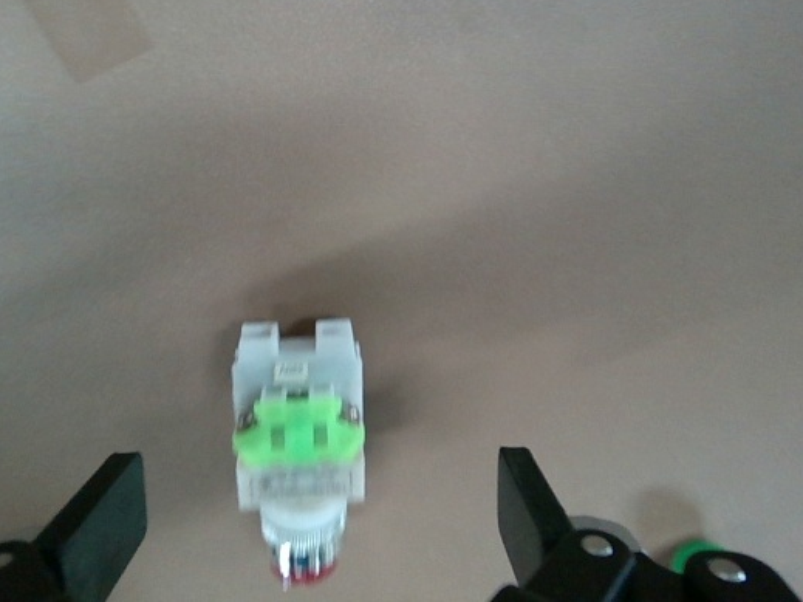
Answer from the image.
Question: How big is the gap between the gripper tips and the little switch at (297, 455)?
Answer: 1.1 centimeters

